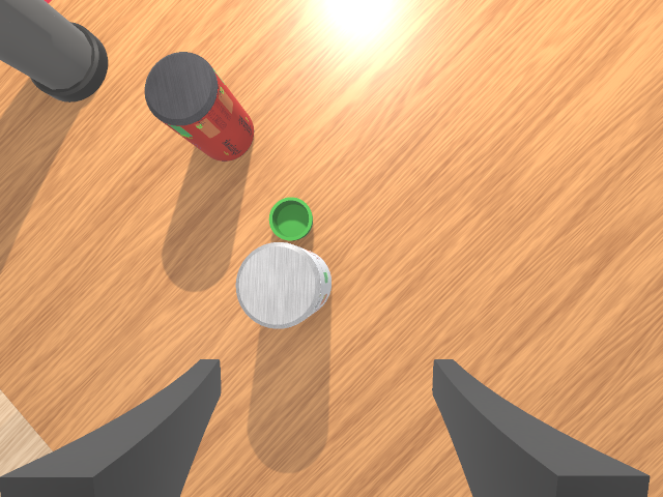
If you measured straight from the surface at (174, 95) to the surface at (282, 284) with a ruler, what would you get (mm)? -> 187 millimeters
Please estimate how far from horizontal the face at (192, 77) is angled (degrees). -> 0 degrees
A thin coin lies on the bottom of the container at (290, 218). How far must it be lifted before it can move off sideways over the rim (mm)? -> 17 millimeters
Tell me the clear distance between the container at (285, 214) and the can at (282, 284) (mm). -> 8 millimeters
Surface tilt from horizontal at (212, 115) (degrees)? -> 89 degrees
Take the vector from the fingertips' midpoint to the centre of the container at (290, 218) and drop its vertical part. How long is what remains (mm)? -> 113 millimeters
